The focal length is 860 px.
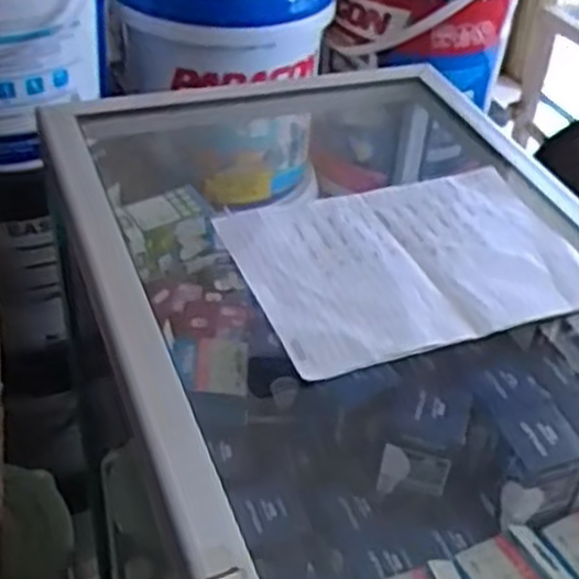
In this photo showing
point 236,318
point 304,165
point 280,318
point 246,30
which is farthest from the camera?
point 304,165

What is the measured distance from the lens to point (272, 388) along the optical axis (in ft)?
2.208

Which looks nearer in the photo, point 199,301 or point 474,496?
point 474,496

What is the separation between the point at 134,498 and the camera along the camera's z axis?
53.15 inches

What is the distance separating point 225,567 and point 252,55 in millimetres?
852

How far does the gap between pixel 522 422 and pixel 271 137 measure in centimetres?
73.3

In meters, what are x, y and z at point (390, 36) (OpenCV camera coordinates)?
(0.152, -0.379, 1.291)

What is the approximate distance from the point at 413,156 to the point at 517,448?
456 mm

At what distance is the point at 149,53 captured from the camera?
1.148 metres

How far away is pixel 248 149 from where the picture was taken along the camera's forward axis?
121.1 centimetres

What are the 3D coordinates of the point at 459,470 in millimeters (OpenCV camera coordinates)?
(129, 137, 642)

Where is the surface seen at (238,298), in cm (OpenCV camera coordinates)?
(-5.0, 1.0, 85.7)

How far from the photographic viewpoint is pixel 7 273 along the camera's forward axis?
1.180m

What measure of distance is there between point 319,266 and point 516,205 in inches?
7.89

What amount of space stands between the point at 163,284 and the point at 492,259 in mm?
345

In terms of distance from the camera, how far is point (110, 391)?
1.322 meters

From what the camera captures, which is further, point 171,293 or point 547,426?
point 171,293

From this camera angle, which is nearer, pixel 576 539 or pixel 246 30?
pixel 576 539

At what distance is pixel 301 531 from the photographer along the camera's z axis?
63.2 cm

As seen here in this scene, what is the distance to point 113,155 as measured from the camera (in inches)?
46.58

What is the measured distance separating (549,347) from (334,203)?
7.97 inches

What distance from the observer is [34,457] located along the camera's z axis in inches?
55.41

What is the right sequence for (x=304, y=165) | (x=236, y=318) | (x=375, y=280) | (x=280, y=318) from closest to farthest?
1. (x=280, y=318)
2. (x=375, y=280)
3. (x=236, y=318)
4. (x=304, y=165)
